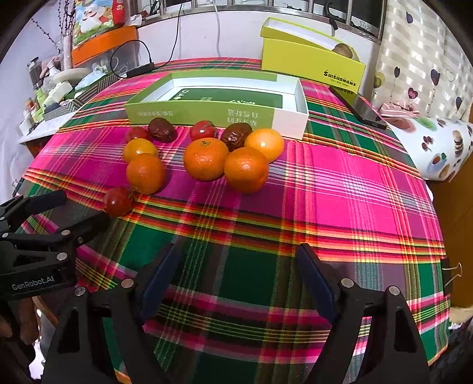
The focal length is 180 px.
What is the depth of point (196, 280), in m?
0.112
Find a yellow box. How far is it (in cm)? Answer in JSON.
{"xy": [296, 50], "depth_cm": 31.8}
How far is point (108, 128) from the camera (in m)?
0.228
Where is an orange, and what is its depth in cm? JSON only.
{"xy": [247, 167], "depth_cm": 12.9}
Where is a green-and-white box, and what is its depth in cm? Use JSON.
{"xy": [225, 97], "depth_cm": 26.2}
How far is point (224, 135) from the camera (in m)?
0.172
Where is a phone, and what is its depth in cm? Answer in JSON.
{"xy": [363, 112], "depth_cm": 25.6}
